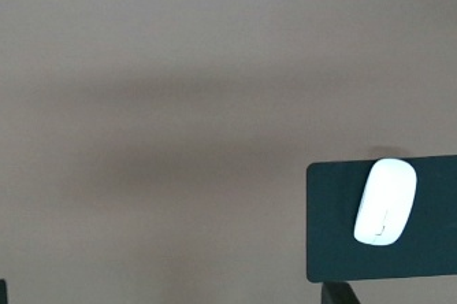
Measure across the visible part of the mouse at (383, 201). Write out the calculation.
Physical span ≈ 6.0 cm
Edge pixels: (363, 196), (411, 209)
Span in the image = √((411 - 363)² + (209 - 196)²) = 50 px
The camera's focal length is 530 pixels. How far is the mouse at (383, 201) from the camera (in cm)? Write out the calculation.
Depth = focal length × physical span / span in the image = 530 × 6.0 / 50 = 63.6 cm
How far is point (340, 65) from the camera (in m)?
0.60
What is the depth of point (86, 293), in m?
0.68
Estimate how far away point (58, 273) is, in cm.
66.6
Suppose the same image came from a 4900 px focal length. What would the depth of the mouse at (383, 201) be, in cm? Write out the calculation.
Depth = focal length × physical span / span in the image = 4900 × 6.0 / 50 = 588.0 cm
